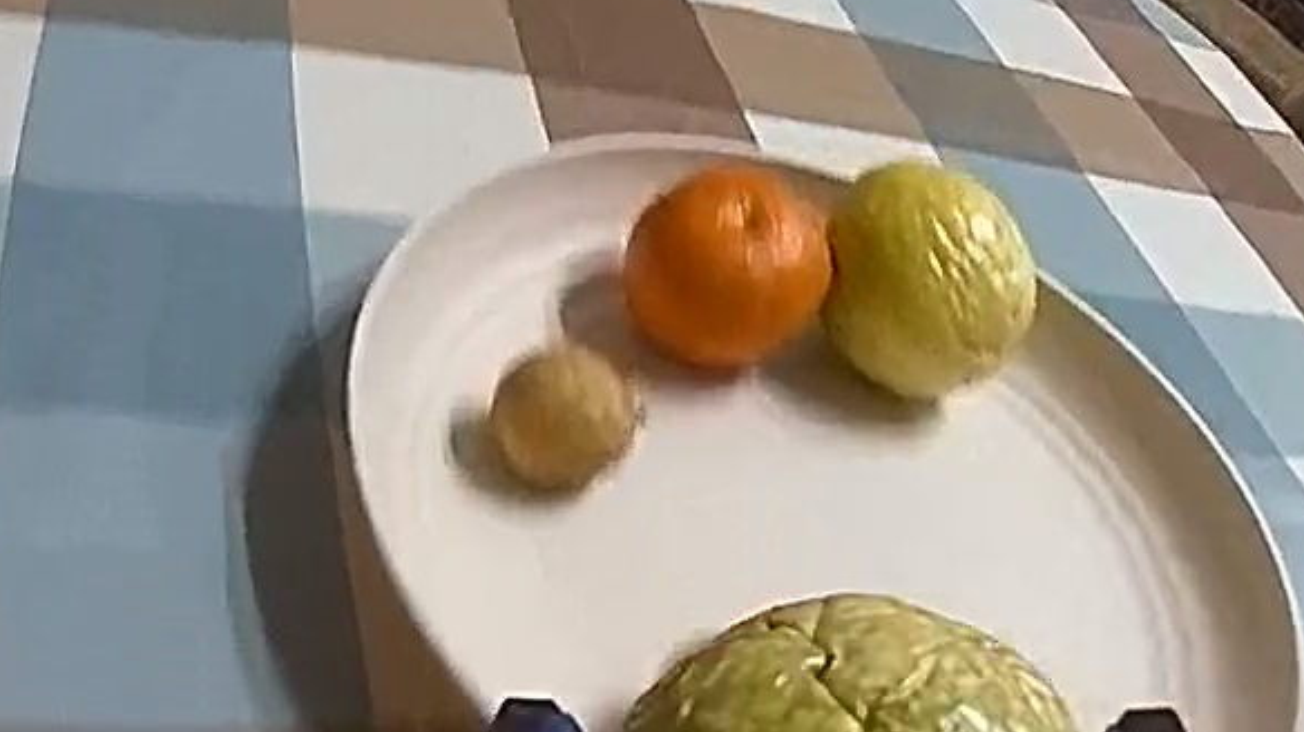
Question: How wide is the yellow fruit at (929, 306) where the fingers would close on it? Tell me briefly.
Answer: 4.5 cm

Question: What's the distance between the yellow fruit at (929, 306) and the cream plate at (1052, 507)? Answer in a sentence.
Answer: I'd say 5.9 cm.

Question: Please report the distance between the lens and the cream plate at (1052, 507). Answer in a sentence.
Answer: I'd estimate 31.3 cm.

